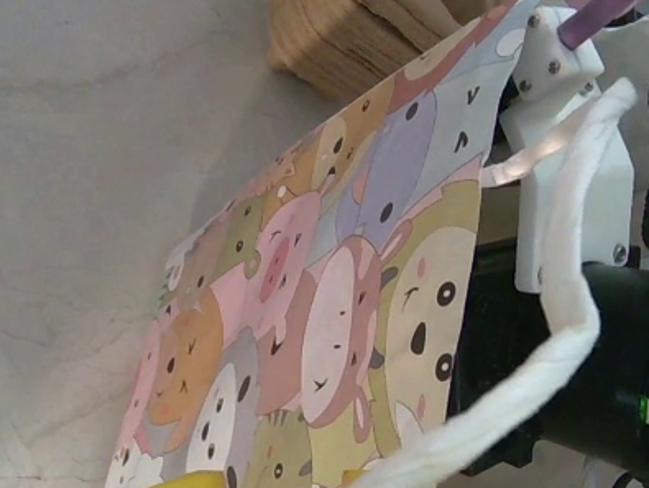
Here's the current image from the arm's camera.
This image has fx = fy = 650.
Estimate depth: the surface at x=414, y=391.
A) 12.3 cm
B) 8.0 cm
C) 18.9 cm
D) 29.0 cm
A

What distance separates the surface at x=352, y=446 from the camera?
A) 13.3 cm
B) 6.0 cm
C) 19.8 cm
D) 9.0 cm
A

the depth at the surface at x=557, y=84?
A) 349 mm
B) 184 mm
B

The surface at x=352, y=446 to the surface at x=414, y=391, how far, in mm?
20 mm

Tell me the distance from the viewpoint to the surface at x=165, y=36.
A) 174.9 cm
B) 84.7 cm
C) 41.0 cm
C

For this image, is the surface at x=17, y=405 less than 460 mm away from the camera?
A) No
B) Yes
B

